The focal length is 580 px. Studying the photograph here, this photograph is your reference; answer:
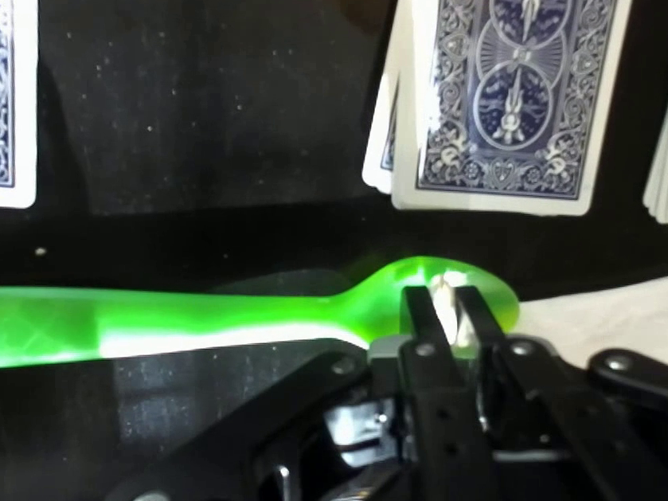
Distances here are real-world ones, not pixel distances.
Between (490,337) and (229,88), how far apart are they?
9.2 centimetres

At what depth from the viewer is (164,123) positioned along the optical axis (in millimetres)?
154

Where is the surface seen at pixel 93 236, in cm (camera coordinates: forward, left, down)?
(15.8, 6.5, -0.4)

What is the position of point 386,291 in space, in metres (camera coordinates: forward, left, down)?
(0.170, -0.015, 0.012)

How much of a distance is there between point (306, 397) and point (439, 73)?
9.9 cm

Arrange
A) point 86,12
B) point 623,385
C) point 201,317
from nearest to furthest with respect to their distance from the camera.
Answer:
point 623,385
point 86,12
point 201,317

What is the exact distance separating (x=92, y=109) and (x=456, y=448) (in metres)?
0.12

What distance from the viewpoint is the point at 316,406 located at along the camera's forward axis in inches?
4.18

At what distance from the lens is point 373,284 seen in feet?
0.56

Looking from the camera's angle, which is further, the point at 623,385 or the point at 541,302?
the point at 541,302

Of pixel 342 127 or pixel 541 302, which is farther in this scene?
pixel 541 302

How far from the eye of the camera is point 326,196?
0.555ft

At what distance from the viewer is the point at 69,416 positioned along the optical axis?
0.562ft

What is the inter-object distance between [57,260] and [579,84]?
0.16 m

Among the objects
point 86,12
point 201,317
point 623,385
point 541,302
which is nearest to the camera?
point 623,385

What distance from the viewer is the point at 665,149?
188 mm

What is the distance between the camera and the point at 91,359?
0.17 meters

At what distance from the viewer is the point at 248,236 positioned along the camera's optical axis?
167mm

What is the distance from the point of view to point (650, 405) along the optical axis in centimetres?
10.9

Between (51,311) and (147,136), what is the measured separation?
0.172 ft

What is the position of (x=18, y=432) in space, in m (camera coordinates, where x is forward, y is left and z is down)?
(0.169, 0.091, 0.053)

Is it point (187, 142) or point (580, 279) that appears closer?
point (187, 142)

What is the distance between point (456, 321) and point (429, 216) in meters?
0.04
